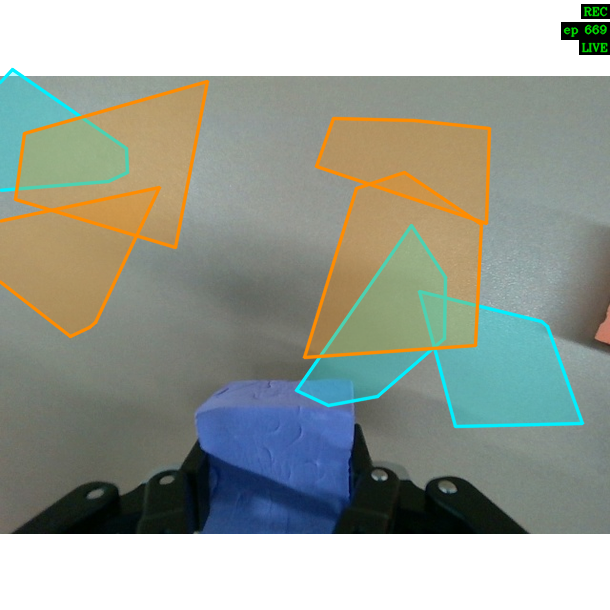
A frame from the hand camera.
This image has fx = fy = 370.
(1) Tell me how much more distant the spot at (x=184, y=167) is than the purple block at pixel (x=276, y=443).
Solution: About 11.2cm
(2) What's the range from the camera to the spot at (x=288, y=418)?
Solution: About 12.5cm
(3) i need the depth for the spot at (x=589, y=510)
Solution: About 20.3cm
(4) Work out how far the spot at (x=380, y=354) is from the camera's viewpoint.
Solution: About 22.1cm
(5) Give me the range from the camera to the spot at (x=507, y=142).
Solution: About 19.9cm
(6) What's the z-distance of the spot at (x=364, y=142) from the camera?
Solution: About 21.5cm
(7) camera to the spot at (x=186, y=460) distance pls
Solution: About 12.7cm
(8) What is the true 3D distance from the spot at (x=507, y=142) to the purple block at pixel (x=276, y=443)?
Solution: About 19.6cm
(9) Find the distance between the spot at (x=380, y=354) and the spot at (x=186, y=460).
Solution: About 13.0cm
